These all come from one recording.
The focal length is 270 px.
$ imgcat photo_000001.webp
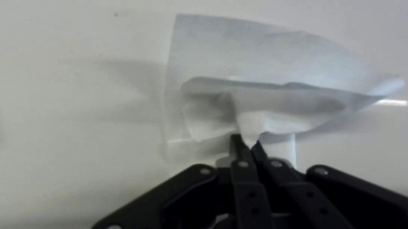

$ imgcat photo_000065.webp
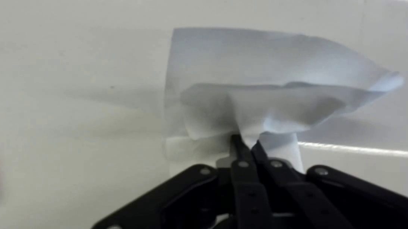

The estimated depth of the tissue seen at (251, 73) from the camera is sixteen centimetres.
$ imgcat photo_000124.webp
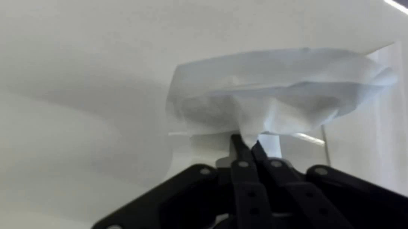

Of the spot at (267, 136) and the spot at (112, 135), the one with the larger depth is the spot at (112, 135).
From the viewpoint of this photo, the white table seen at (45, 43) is seventeen centimetres away.
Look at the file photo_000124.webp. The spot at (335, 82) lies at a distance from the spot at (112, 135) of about fifteen centimetres.
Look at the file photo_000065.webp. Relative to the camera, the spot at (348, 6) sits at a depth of nineteen centimetres.
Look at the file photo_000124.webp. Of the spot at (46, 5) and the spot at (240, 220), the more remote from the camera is the spot at (46, 5).
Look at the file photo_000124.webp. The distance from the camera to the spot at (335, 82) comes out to sixteen centimetres.
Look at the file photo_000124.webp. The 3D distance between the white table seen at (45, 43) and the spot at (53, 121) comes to five centimetres.
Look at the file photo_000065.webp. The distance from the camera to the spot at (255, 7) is seventeen centimetres.
